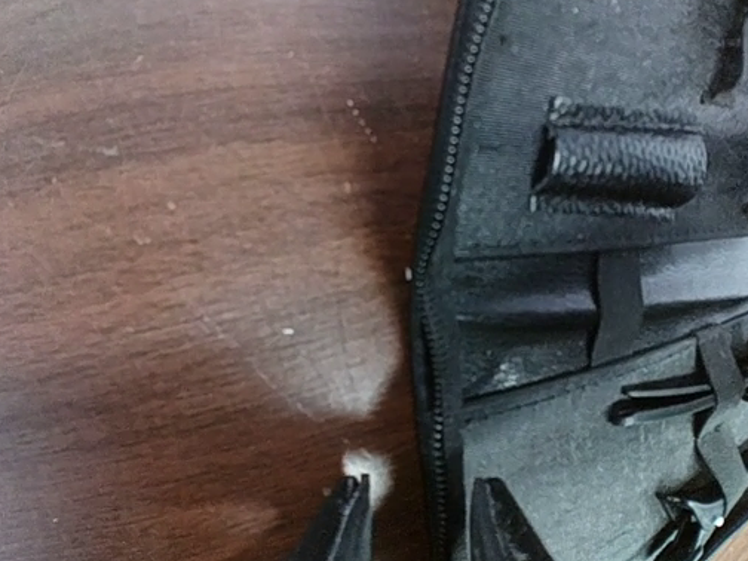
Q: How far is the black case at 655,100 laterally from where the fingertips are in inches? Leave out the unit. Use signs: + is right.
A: 2.2
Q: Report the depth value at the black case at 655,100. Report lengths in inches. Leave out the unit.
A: 4.2
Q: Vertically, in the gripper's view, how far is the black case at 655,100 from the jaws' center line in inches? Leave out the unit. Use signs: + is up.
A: 2.9
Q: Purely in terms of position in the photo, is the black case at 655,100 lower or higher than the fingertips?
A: higher
